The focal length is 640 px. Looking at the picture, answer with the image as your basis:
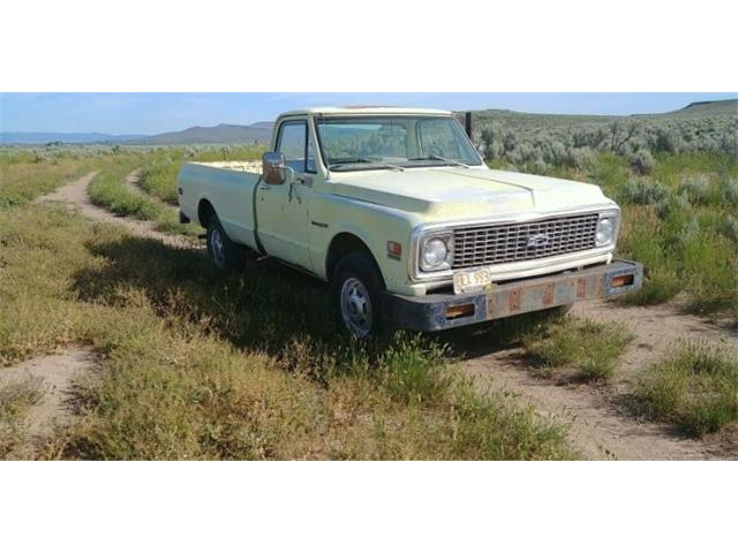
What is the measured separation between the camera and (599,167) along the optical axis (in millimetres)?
15734

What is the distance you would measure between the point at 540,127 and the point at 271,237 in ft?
138

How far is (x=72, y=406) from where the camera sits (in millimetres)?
4270

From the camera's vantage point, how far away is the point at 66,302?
20.5ft

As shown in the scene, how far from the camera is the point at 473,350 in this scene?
18.2ft

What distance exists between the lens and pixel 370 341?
4.88 meters

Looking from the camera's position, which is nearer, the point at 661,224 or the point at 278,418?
the point at 278,418

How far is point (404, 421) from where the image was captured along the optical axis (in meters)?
3.85

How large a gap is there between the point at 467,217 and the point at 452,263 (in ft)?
1.14

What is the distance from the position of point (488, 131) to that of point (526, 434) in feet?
81.8

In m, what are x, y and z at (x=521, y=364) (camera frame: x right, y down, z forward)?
(1.25, 0.72, 5.21)

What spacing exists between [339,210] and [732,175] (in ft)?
36.4

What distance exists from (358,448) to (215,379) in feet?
3.90

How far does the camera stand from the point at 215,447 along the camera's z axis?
357cm

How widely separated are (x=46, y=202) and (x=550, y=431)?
16442 millimetres

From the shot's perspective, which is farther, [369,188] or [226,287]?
[226,287]

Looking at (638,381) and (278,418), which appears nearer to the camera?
(278,418)

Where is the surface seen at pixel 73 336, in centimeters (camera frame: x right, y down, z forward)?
(-252, 51, 541)

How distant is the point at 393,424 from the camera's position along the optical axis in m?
3.88

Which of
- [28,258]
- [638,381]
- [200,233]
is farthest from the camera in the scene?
[200,233]

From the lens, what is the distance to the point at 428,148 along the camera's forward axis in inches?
250

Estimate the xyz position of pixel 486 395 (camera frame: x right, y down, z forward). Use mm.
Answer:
(773, 788, 4199)

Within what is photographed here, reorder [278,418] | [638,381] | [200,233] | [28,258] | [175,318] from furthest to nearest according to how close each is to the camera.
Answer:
[200,233], [28,258], [175,318], [638,381], [278,418]
